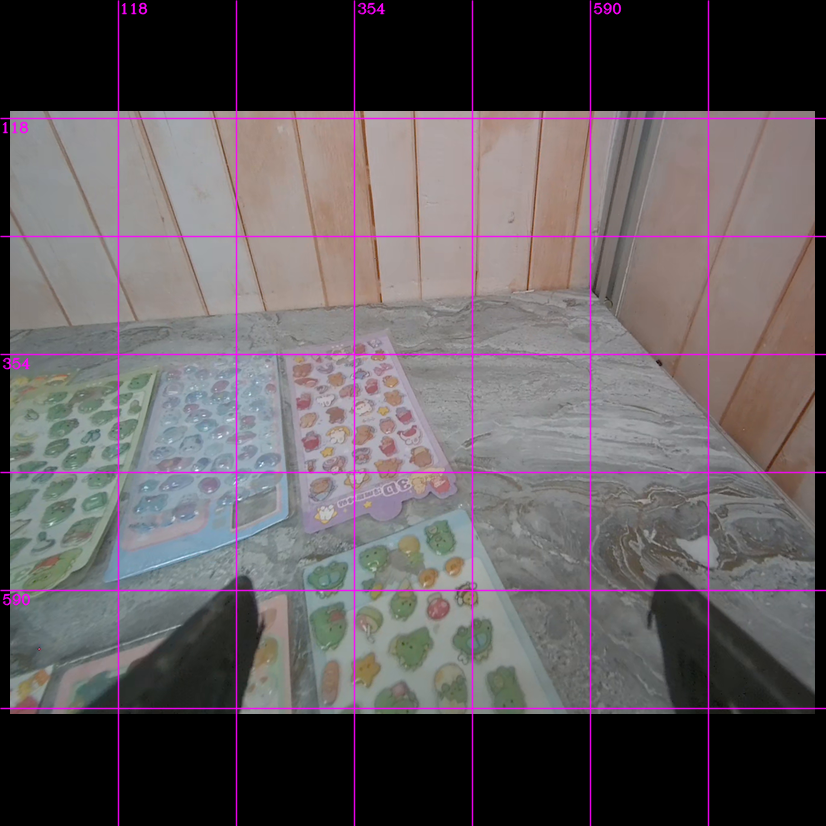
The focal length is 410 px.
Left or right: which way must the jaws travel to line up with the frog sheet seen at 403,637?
left
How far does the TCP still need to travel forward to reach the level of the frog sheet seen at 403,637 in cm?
5.7
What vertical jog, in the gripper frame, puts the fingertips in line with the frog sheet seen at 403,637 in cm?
10.6 down
